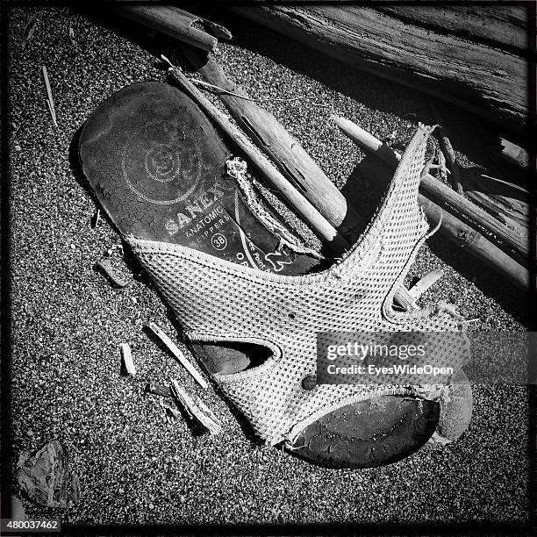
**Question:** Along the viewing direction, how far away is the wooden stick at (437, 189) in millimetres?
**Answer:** Roughly 346mm.

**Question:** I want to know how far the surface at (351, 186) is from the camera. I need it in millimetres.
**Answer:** Roughly 356mm.

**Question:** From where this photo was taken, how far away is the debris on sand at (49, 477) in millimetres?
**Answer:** Roughly 335mm.

